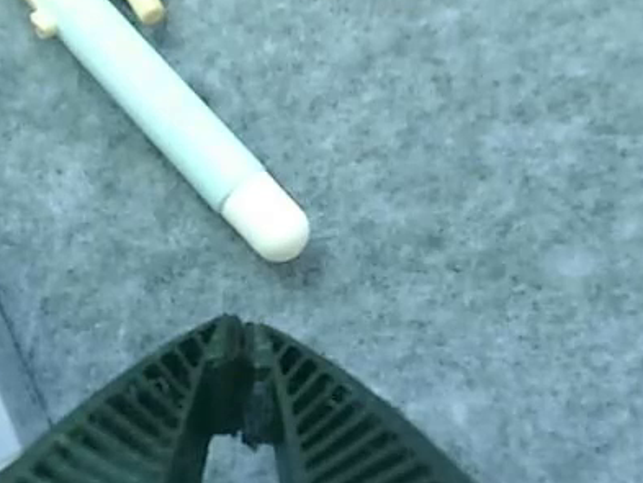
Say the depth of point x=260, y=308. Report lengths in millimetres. Close to 140 mm.
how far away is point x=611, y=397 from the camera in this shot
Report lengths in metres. It's 0.133 m away.
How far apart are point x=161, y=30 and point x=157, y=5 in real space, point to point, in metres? Approximately 0.007 m.
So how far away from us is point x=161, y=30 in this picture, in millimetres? 146 mm, roughly.
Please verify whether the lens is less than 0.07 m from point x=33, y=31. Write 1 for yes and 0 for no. 0
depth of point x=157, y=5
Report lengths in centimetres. Point x=157, y=5 sits about 13.9 cm away.
